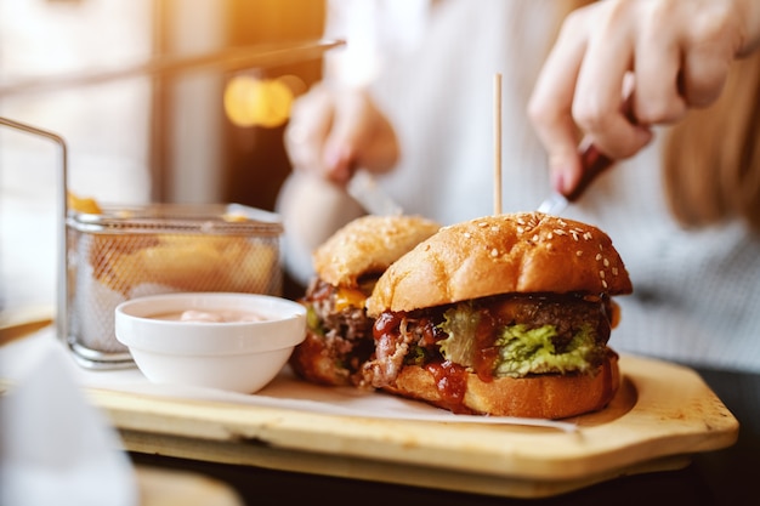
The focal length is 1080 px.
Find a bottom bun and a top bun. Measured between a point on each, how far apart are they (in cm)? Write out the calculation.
Bottom bun: at (519, 393), depth ≈ 44.6 cm
Top bun: at (503, 263), depth ≈ 44.2 cm
Difference in the image plane ≈ 5.4 cm
Depth difference = 44.6 - 44.2 = 0.4 cm
Total distance = √(difference in the image plane² + depth difference²) = √(5.4² + 0.4²) = 5.4 cm
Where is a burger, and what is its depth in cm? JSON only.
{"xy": [500, 319], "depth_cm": 45.2}
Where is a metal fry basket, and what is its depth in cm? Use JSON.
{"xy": [160, 262], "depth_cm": 53.2}
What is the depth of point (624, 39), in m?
0.525
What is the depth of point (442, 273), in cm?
45.0
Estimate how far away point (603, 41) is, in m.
0.524
